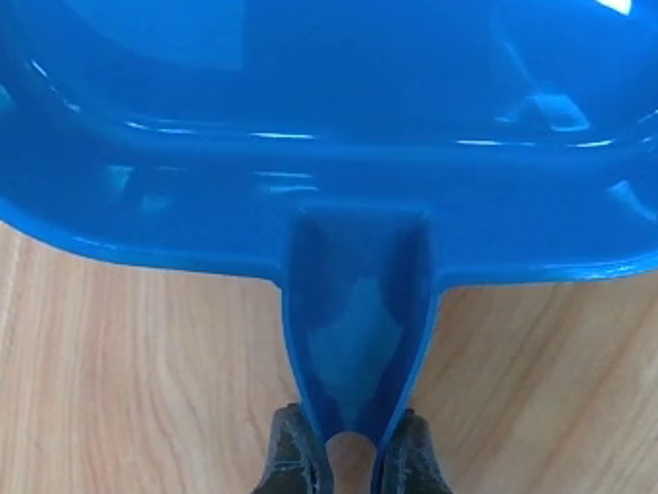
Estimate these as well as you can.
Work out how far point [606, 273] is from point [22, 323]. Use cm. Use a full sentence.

The 3D distance between point [606, 273] and point [22, 323] comes to 12.2 cm.

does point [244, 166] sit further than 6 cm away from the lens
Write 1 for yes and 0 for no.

1

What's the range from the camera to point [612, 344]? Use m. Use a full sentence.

The distance from the camera to point [612, 344] is 0.133 m.

